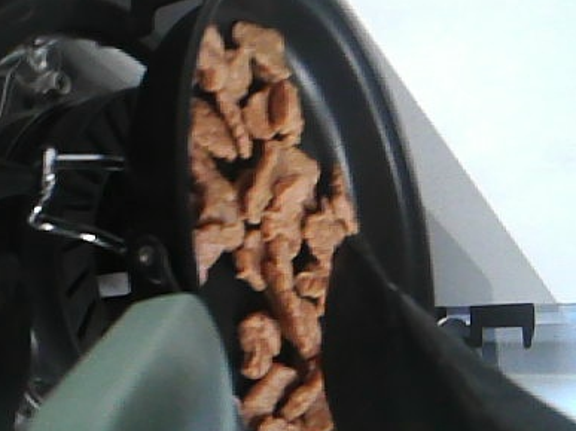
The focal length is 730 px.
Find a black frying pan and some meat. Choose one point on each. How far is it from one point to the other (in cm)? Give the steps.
Black frying pan: pixel (353, 133), depth ~ 28.3 cm
Meat: pixel (261, 341), depth ~ 20.6 cm
Offset across the image ~ 7.4 cm
Depth offset = 28.3 - 20.6 = 7.7 cm
Total distance = sqrt(offset across the image**2 + depth offset**2) = sqrt(7.4**2 + 7.7**2) = 10.7 cm
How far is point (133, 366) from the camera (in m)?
0.089
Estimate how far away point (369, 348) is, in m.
0.105
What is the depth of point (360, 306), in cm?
11.0
